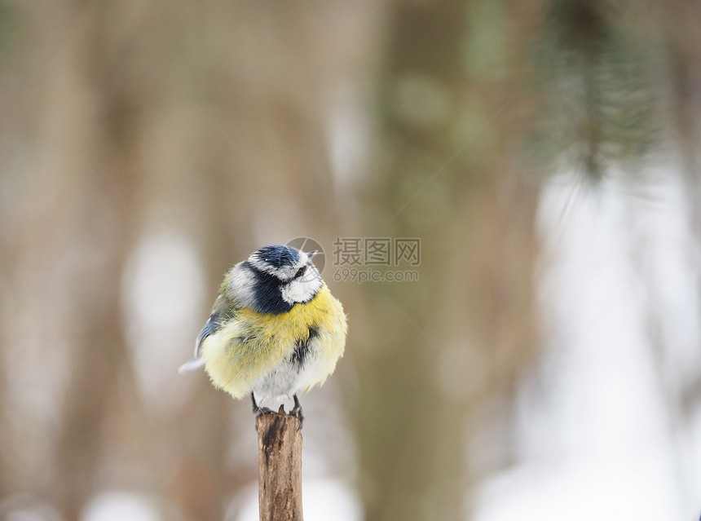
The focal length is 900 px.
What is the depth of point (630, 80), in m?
0.391
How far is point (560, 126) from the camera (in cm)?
39.9
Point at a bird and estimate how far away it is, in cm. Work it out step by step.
Location: (272, 329)
Endpoints: (240, 398), (305, 253)
Apparent size = √((305 - 240)² + (398 - 253)²) = 159 px
Real size ≈ 6.8 cm
Distance = focal length · real size / apparent size = 900 · 6.8 / 159 = 38.5 cm
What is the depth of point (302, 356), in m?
0.387
